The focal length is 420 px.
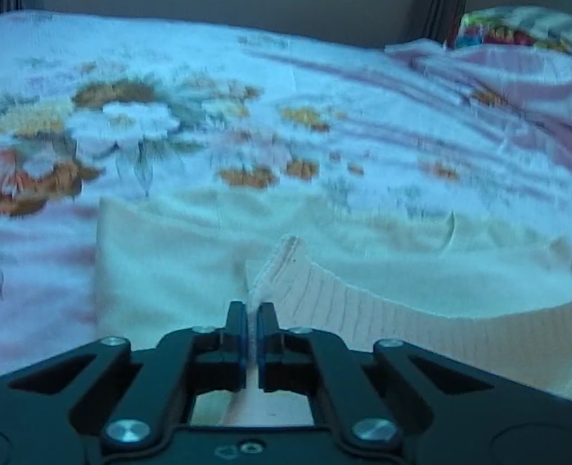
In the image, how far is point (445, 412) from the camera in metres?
0.07

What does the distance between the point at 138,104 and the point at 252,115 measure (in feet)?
0.50

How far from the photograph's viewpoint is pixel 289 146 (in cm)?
48.7

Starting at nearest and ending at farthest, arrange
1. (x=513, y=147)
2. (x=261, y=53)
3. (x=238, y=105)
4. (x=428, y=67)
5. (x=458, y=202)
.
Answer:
(x=458, y=202) → (x=238, y=105) → (x=513, y=147) → (x=261, y=53) → (x=428, y=67)

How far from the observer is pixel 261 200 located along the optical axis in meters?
0.37

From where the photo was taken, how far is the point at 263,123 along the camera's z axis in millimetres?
524

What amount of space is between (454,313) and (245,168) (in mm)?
245

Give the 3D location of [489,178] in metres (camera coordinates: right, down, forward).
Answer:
(0.289, -0.073, 0.536)

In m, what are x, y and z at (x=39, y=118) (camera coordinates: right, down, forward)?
(-0.298, -0.137, 0.430)

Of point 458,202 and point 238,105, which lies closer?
point 458,202

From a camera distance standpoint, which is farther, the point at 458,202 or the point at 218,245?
the point at 458,202

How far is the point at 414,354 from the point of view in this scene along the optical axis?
93 millimetres

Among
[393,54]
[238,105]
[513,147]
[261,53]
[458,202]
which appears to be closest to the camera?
[458,202]

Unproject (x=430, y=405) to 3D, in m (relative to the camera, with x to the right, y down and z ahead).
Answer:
(0.027, 0.032, 0.069)

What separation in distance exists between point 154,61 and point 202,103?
0.730ft

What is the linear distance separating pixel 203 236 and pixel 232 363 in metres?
0.22

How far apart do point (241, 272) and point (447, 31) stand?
1.78 m

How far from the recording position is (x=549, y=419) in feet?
0.19

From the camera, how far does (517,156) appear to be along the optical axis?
64.5cm

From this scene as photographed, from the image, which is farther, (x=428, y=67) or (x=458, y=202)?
(x=428, y=67)

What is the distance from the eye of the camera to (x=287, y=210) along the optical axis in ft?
1.22

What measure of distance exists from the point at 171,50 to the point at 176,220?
1.842 feet

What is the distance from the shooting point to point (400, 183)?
1.544ft
